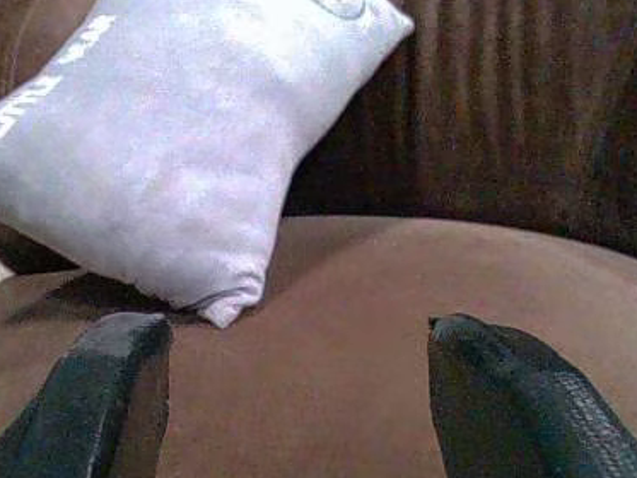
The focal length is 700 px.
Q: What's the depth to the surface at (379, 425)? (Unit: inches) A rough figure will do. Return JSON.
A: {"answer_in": 15}
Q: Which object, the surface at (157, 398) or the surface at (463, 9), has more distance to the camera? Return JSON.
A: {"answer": "surface at (463, 9)"}
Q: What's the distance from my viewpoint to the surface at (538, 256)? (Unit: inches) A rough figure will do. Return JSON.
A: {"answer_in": 25}
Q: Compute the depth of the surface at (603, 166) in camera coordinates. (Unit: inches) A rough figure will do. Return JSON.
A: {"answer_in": 26}
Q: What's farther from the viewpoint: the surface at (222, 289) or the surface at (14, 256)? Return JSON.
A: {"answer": "surface at (14, 256)"}
